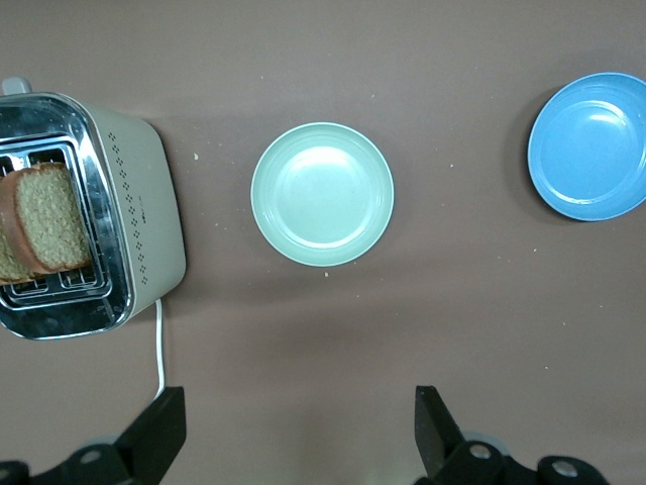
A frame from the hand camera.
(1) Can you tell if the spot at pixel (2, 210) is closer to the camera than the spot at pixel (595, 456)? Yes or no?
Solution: yes
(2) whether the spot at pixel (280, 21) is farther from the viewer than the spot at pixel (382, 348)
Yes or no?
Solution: no
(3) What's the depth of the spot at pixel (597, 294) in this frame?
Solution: 58.8 centimeters
